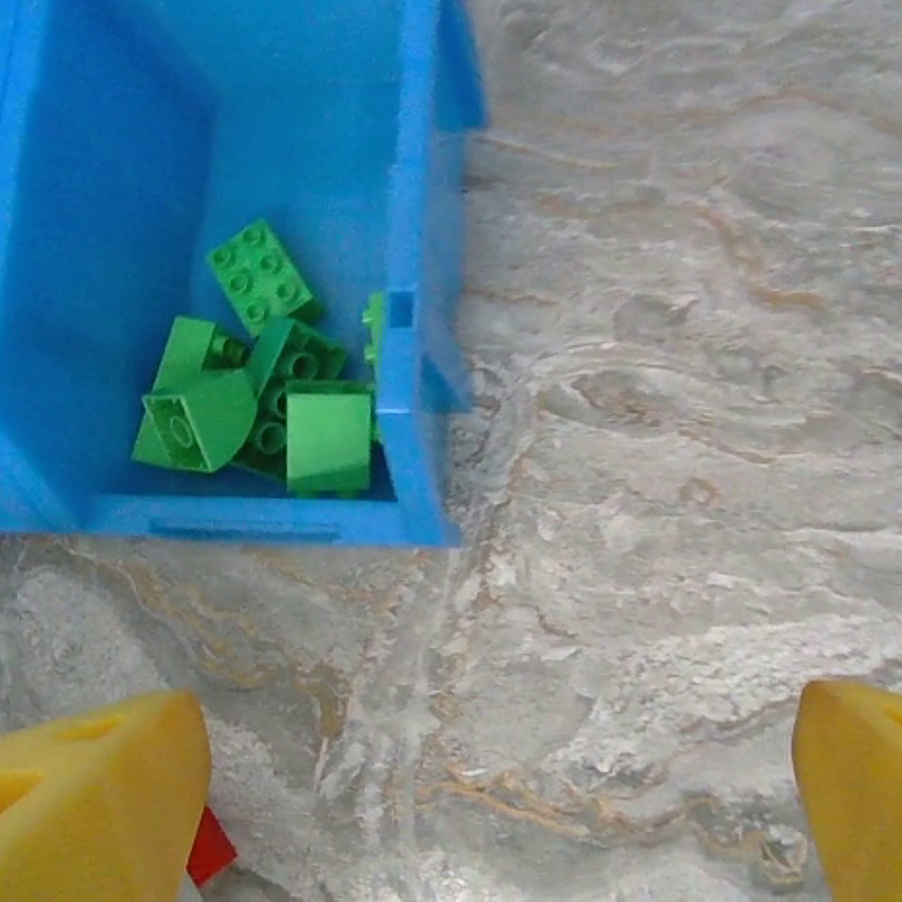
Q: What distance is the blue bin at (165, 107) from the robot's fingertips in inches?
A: 13.1
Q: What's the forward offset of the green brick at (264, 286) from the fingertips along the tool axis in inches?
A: 10.1
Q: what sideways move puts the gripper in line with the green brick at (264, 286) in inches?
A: 3.9 left
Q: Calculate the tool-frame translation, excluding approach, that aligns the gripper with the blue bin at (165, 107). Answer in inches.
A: 5.7 left; 2.4 up
